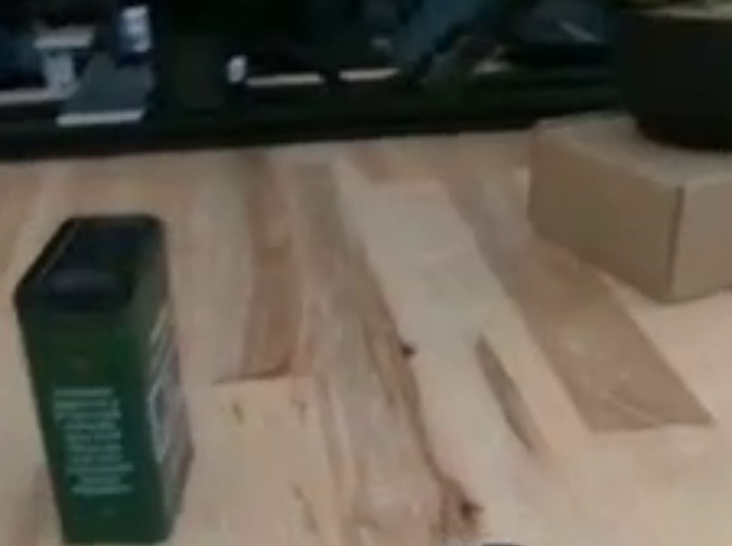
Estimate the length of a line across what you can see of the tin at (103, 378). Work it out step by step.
True span ≈ 9.6 cm
Opposite edges: (85, 215), (123, 544)
Span in the image = √((123 − 85)² + (544 − 215)²) = 331 px
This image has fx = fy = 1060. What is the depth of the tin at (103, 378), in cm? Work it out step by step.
Distance = focal length × true span / span in the image = 1060 × 9.6 / 331 = 30.7 cm
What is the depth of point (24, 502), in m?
0.334
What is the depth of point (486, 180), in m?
0.569
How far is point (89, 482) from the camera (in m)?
0.298
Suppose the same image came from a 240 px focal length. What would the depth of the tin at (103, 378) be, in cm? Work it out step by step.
Distance = focal length × true span / span in the image = 240 × 9.6 / 331 = 7.0 cm
